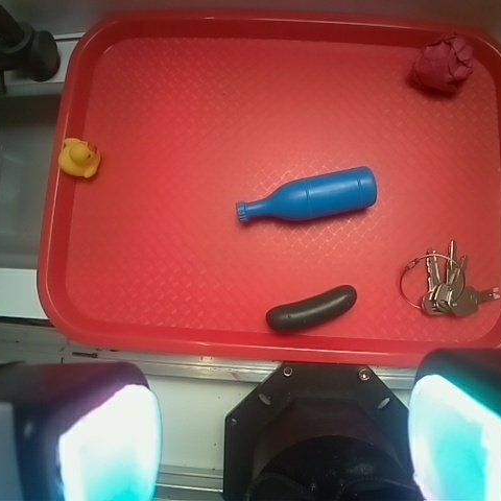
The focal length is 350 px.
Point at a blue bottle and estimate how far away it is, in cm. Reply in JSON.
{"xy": [309, 196], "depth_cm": 27.4}
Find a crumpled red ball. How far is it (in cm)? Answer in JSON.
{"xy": [443, 65], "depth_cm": 27.8}
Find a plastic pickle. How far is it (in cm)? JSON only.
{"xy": [311, 308], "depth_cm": 26.9}
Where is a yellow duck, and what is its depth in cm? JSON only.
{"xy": [79, 158], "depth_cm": 28.4}
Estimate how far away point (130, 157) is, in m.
0.303
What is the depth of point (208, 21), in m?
0.301
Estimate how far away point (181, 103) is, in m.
0.307
